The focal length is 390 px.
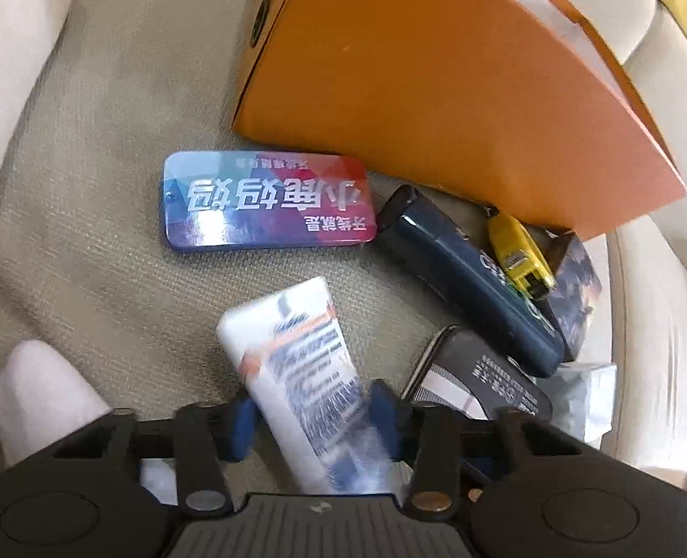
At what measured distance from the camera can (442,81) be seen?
0.428 ft

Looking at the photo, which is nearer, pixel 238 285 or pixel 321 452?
pixel 321 452

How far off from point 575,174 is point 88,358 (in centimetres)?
25.4

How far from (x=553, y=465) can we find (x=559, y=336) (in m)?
0.16

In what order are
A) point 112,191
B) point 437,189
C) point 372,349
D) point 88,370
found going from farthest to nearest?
1. point 437,189
2. point 372,349
3. point 112,191
4. point 88,370

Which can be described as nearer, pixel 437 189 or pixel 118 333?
pixel 118 333

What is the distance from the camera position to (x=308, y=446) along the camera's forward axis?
0.441 ft

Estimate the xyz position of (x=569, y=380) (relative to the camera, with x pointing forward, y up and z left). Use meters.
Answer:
(0.202, -0.060, -0.140)

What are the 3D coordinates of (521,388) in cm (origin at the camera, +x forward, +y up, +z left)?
(19.1, -5.9, -9.9)

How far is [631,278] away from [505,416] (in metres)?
0.41

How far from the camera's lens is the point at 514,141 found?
0.534ft

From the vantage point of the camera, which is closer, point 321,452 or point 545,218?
point 321,452

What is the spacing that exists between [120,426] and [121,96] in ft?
0.52

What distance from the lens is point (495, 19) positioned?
0.332 feet

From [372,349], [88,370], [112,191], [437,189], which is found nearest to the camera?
[88,370]

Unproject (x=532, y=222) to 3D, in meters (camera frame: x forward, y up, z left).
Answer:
(0.247, 0.041, -0.133)

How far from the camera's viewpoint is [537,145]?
163 millimetres

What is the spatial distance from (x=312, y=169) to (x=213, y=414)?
118mm

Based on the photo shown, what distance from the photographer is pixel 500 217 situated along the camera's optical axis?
21.8cm

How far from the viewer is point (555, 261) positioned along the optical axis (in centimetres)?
24.1

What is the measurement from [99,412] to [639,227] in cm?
63.6

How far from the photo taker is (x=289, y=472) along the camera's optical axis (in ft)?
0.47

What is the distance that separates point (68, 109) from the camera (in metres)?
0.14
